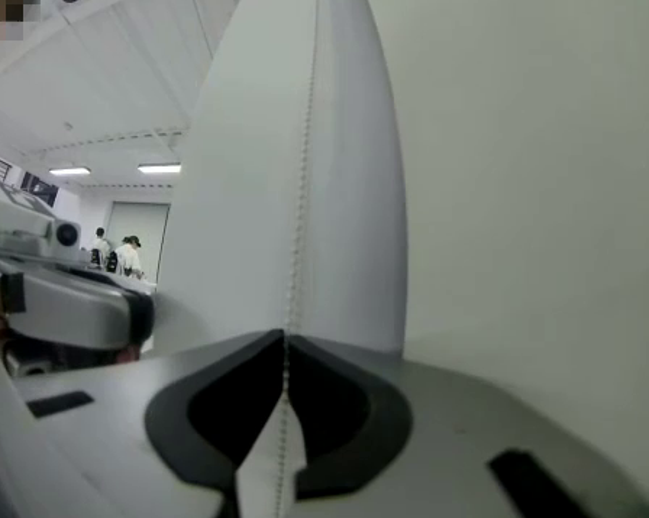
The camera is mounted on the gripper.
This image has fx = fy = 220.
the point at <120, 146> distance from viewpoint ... 195cm.
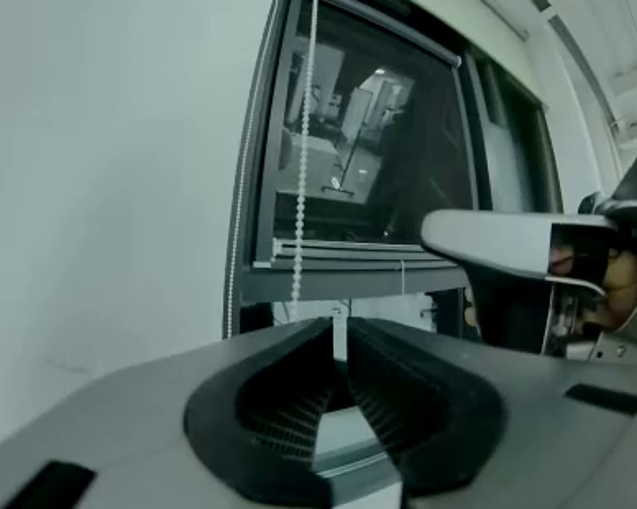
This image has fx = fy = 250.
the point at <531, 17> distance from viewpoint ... 69cm.
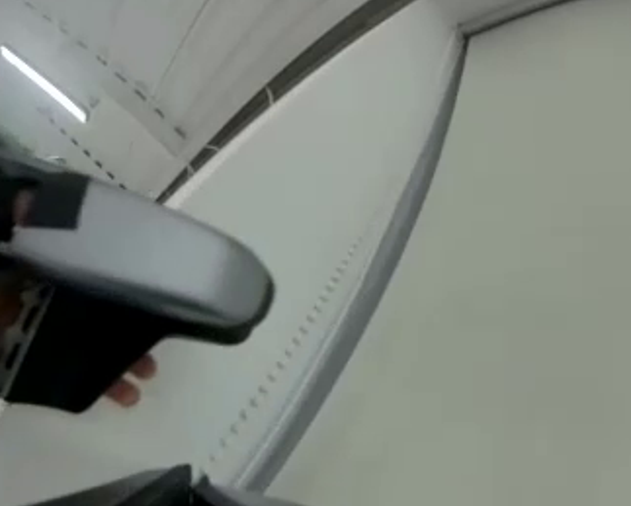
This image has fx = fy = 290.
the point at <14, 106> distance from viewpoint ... 256cm.
